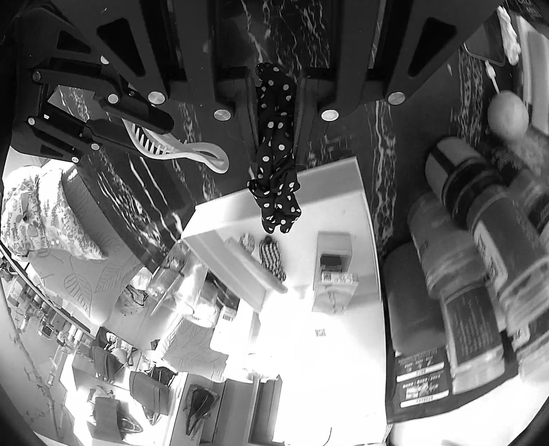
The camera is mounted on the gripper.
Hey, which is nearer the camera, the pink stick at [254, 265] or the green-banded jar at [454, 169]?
the green-banded jar

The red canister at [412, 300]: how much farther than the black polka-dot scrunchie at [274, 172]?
11.0 cm

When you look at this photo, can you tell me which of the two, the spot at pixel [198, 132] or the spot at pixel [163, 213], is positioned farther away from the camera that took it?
the spot at pixel [163, 213]

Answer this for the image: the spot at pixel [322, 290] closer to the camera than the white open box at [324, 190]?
no

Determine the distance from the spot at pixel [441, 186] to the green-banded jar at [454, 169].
2.4 cm

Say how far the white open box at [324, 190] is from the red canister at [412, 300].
18.0 cm

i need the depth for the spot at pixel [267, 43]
14.6 cm

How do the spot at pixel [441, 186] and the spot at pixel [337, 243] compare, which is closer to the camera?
the spot at pixel [441, 186]

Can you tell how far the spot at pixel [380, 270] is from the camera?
33.3 cm

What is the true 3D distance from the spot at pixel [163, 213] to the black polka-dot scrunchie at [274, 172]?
27.8 cm

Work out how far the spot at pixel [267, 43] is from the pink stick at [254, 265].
27.0 cm

